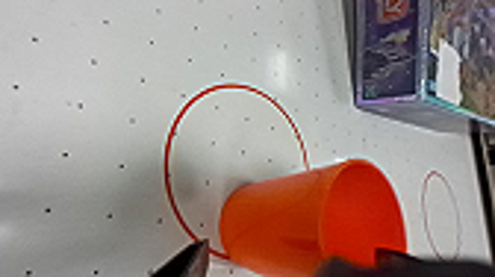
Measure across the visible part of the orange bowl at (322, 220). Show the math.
Physical size ≈ 9.5 cm
Edges: (222, 244), (397, 203)
Apparent size = √((397 − 222)² + (244 − 203)²) = 180 px
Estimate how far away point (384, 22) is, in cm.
25.1
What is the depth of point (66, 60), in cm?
12.8
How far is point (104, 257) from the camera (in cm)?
12.2
